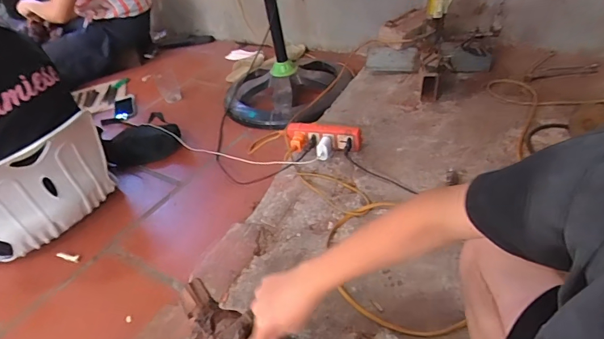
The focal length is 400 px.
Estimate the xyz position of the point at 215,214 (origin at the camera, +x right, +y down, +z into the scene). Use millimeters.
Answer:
(-226, 119, 1041)

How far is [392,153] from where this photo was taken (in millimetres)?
950

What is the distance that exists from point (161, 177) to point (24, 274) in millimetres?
401

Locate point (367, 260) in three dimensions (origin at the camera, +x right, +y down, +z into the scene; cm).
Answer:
(6.9, 9.6, 41.6)

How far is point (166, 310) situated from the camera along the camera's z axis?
0.730 metres

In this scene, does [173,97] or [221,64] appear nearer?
[173,97]

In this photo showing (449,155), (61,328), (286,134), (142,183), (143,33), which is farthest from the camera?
(143,33)

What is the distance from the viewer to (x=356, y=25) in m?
1.387

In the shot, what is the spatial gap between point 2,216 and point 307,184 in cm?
66.2

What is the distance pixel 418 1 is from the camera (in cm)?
131.9

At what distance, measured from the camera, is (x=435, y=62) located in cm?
102.0

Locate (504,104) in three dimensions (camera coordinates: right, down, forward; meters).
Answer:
(0.522, -0.167, 1.019)

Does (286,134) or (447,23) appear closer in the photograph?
(286,134)

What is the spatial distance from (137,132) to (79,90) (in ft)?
1.916

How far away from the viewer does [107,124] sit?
4.638 ft

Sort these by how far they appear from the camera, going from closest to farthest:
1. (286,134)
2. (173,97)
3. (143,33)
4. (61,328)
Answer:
(61,328) < (286,134) < (173,97) < (143,33)

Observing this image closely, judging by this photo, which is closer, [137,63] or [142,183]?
[142,183]

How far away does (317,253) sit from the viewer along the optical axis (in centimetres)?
78.0

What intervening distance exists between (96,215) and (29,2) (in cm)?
100.7

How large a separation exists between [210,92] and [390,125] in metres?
0.813

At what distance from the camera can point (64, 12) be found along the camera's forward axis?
1.471 meters

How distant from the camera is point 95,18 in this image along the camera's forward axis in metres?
1.620

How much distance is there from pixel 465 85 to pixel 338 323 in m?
0.743
